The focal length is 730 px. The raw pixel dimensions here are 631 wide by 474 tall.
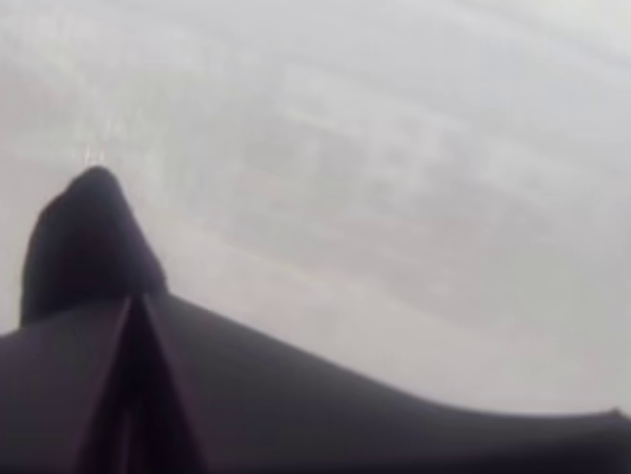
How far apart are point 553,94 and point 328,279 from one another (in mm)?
177

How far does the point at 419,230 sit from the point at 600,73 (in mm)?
138

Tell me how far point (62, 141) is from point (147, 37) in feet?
0.306

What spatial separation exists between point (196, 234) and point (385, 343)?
5.61 inches

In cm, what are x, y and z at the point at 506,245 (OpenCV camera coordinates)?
(11.4, 0.8, 42.7)

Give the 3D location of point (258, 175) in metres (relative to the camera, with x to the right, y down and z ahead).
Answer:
(-0.033, -0.036, 0.421)

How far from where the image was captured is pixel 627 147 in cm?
38.3

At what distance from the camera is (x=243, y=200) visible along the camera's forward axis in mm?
433

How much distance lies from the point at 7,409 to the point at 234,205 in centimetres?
38.6

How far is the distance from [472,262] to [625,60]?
0.148 m

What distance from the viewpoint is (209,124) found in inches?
16.01

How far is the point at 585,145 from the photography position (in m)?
0.386

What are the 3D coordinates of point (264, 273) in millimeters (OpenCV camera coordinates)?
(-32, 23, 461)

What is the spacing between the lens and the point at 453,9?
1.163 feet

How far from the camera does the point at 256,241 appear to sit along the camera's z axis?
1.470 feet

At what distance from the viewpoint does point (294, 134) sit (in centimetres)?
40.4

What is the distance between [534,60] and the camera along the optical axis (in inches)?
14.32

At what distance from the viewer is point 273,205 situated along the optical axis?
1.417 feet
